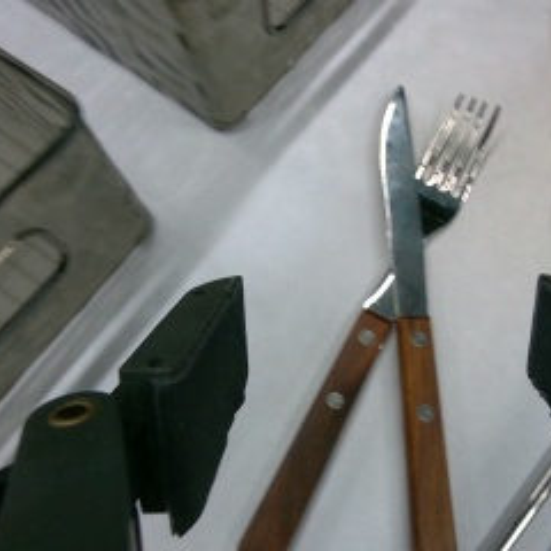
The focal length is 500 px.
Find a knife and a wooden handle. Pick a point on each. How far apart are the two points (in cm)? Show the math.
Knife: at (430, 501), depth ≈ 17.6 cm
Wooden handle: at (274, 522), depth ≈ 17.3 cm
Difference in the image plane ≈ 5.5 cm
Depth difference = 17.6 − 17.3 = 0.3 cm
Total distance = √(difference in the image plane² + depth difference²) = √(5.5² + 0.3²) = 5.5 cm
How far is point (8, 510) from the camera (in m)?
0.05
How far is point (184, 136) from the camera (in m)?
0.23
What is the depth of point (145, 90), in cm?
23.1
